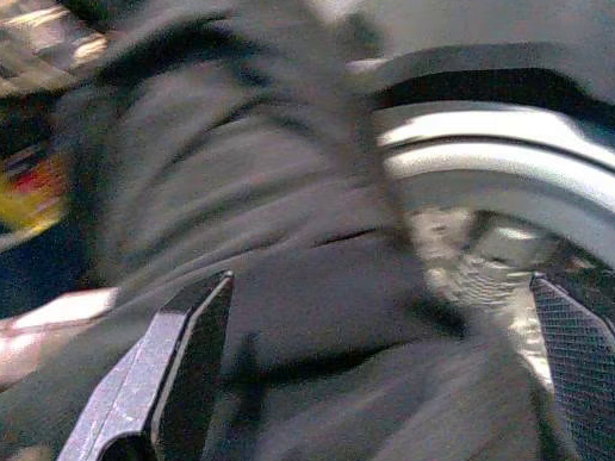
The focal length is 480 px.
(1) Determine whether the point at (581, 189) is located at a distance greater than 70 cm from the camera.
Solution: no
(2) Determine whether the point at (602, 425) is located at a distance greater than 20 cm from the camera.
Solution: no
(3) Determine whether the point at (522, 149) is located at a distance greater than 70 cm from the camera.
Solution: no
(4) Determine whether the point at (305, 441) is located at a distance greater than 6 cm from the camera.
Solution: yes
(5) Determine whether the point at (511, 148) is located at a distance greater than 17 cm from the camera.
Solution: yes
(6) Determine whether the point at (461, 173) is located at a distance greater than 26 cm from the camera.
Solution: yes
